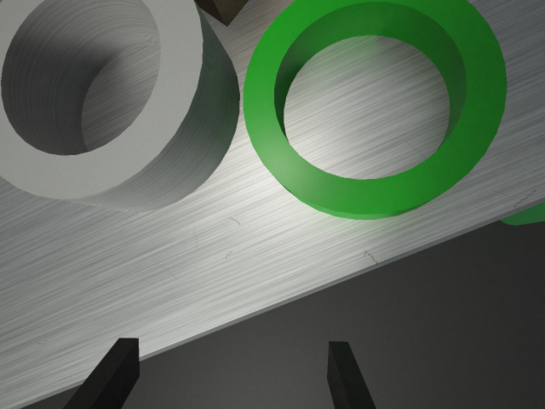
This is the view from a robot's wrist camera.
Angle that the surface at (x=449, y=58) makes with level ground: 90°
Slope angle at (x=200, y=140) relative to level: 90°
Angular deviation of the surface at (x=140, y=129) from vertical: 90°
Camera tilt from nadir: 14°
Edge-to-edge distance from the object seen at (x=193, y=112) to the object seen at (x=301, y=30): 0.01 meters
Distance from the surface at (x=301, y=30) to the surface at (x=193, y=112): 0.06 meters
